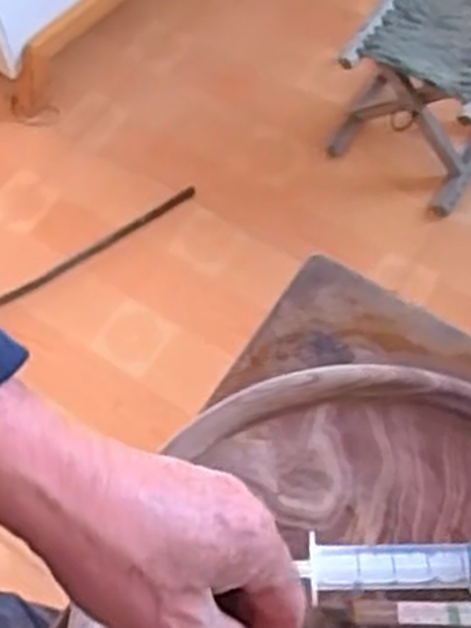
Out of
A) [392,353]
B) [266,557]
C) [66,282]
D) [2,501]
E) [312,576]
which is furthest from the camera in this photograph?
[66,282]

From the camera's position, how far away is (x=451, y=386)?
553 mm

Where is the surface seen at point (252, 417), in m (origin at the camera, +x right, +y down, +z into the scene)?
(0.010, 0.057, 0.555)

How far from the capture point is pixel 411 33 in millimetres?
1427

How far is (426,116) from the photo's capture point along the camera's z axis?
5.064 ft

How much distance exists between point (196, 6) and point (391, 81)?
0.38 metres

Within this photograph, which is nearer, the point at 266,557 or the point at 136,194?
the point at 266,557

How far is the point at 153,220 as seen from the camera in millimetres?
1558

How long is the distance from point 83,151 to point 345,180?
0.45 meters

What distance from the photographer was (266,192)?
163.1 cm

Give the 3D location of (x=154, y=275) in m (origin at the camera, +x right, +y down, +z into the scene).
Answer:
(-0.127, -0.061, 1.545)

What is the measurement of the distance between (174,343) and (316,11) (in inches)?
25.83

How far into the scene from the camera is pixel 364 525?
0.53 metres

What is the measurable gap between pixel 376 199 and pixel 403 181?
52 mm

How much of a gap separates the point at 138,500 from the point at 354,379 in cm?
20.4

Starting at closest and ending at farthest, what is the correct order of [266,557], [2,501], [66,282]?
[2,501]
[266,557]
[66,282]

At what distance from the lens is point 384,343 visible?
588mm

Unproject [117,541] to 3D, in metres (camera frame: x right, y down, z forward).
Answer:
(-0.044, 0.084, 0.370)

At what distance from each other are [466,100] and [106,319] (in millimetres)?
626

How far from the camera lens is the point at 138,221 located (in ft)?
5.11

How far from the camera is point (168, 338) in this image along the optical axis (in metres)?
1.49

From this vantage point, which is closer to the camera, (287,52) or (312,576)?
(312,576)

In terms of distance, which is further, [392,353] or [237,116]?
[237,116]
